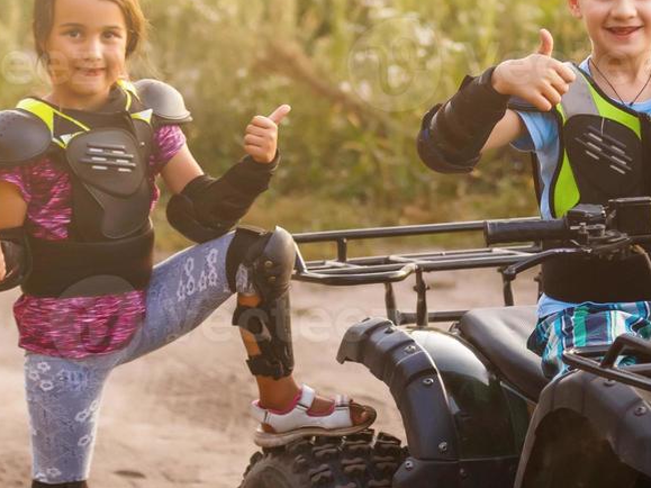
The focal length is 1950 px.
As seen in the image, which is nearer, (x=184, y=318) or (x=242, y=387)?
(x=184, y=318)

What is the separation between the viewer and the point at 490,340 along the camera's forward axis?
4.20 metres

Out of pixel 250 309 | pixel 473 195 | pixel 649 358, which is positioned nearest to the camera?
pixel 649 358

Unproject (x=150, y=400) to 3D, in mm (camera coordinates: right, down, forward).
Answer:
(-633, 568, 7082)

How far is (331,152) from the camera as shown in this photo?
9764 mm

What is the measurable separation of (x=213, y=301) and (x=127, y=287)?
0.21 m

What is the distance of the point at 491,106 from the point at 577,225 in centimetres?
45

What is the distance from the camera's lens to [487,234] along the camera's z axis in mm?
3456

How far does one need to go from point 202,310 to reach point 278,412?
292mm

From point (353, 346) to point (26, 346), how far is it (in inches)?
30.2

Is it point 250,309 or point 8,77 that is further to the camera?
point 8,77

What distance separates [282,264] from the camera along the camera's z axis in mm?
4360

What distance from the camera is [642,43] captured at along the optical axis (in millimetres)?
3970

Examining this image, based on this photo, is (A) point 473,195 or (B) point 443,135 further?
(A) point 473,195

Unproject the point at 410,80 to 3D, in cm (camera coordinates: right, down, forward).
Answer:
(42, -81, 968)

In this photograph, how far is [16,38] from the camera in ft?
37.8

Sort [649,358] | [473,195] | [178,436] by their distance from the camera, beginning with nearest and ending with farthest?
1. [649,358]
2. [178,436]
3. [473,195]

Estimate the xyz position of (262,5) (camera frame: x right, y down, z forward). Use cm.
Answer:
(-34, -130, 1080)

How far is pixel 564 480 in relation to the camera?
3.63 meters

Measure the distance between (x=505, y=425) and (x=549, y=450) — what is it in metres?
0.57

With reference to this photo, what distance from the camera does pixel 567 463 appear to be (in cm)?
361

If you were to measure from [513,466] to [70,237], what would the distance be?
3.79 ft

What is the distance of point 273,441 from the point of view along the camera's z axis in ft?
14.8
